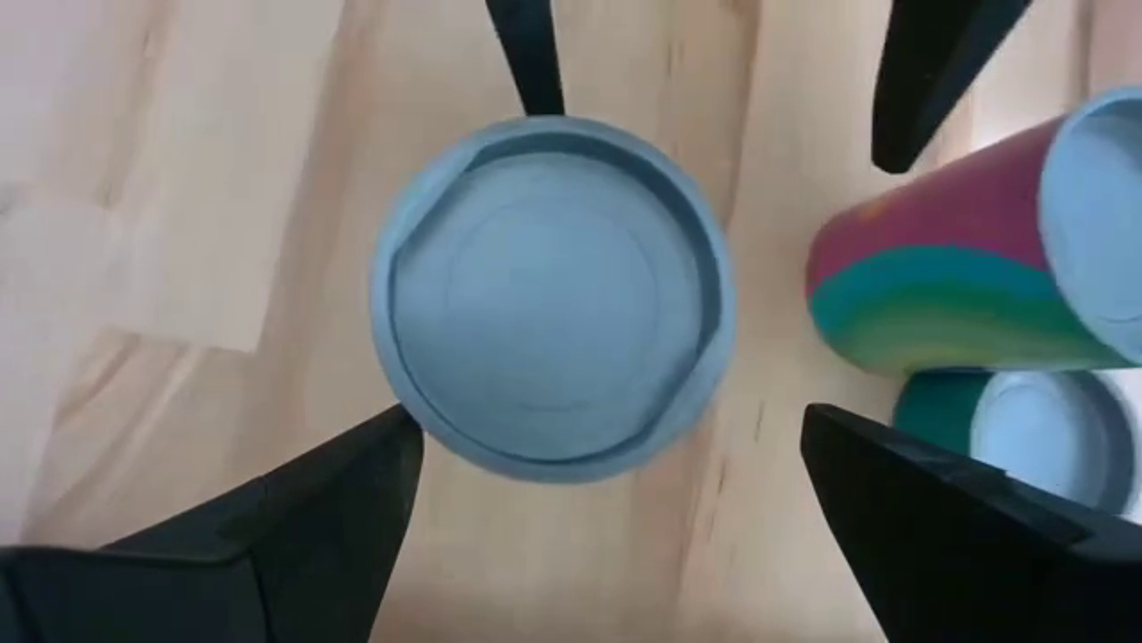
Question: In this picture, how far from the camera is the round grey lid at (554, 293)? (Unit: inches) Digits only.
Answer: 4.2

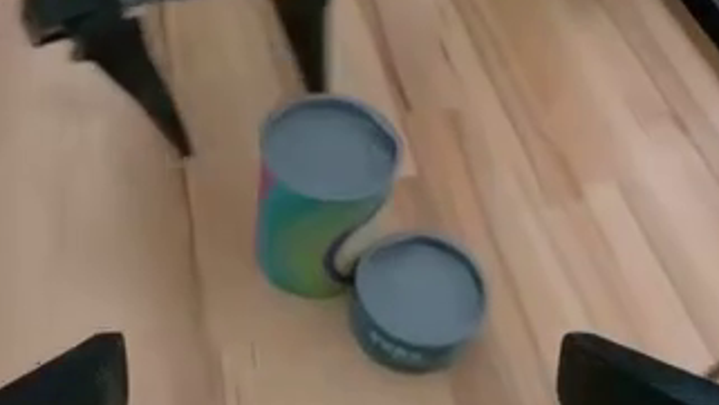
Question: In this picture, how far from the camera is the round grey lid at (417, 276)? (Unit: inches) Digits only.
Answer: 14.1

